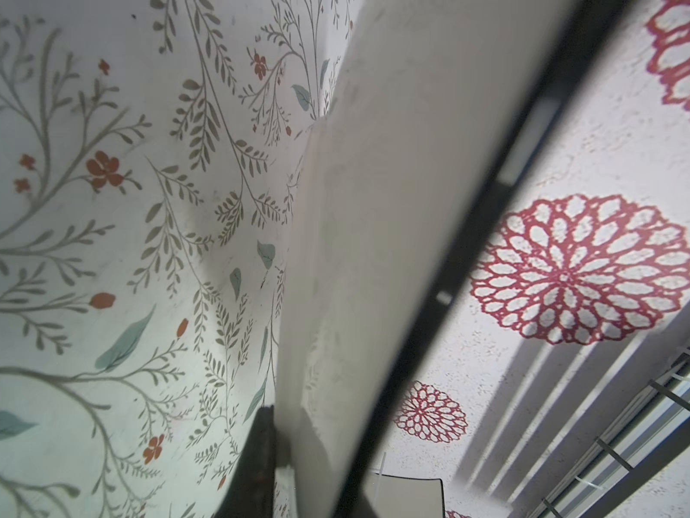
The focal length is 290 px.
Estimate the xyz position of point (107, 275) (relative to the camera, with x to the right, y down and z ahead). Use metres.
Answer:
(-0.095, 0.006, 0.102)

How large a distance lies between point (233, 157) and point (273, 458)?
0.146 metres

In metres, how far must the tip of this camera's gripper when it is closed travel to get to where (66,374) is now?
0.088

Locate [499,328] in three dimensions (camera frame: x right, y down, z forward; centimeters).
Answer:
(23.0, 10.0, 49.4)

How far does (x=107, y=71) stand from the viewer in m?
0.089

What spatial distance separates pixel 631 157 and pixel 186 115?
0.422 metres

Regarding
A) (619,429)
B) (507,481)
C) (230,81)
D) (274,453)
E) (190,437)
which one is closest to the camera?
(274,453)

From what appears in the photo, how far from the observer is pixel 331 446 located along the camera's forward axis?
67 mm

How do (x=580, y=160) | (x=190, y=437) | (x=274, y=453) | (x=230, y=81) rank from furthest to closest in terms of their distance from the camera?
(x=580, y=160) → (x=190, y=437) → (x=230, y=81) → (x=274, y=453)

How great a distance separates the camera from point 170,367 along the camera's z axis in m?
0.144

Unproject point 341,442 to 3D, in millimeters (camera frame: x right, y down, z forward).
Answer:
(-2, 46, 79)

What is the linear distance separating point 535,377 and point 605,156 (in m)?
0.316

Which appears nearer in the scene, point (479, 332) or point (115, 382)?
point (115, 382)

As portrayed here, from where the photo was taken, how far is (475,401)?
58.2 cm

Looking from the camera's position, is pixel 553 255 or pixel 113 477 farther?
pixel 553 255

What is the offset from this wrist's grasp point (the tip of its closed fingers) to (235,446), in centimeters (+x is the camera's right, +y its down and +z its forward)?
(-7.6, 9.8, 14.1)

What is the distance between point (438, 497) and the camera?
55.0 cm

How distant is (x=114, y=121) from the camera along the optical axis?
9.4 centimetres

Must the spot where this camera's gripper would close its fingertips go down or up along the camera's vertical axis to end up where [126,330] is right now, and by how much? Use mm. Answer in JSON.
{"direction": "up", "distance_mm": 20}

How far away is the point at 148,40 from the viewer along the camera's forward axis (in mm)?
101

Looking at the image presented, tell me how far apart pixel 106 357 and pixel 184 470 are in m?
0.112

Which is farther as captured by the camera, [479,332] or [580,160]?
[479,332]

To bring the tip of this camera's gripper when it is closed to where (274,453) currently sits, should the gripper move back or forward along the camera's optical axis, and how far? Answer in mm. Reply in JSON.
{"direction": "back", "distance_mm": 24}

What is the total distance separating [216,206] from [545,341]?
0.501 meters

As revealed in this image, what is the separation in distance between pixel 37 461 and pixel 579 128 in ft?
1.564

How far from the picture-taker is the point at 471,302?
0.487m

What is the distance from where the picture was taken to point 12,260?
7.3 cm
